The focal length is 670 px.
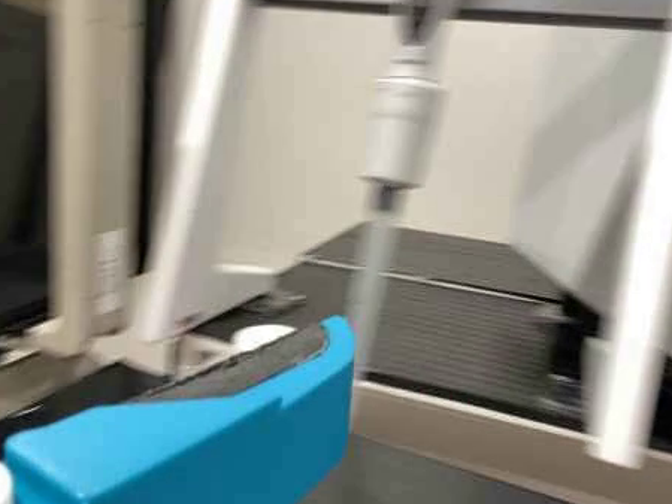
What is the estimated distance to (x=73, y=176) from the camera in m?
0.383

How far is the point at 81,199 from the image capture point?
1.263ft

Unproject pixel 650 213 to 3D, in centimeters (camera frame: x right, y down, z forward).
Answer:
(14.4, -1.8, 30.9)

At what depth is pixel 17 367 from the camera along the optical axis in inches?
16.86

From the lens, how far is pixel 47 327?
1.356ft

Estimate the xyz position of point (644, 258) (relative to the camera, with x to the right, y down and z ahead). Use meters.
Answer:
(0.142, 0.003, 0.310)

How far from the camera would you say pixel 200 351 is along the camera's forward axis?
462mm

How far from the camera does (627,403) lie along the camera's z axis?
0.309 m

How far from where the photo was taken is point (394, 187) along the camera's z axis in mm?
361

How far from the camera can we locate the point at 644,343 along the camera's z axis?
0.309 m

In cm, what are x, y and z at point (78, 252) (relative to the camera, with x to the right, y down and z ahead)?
(-14.8, 0.0, 39.1)

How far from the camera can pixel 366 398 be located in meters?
0.420
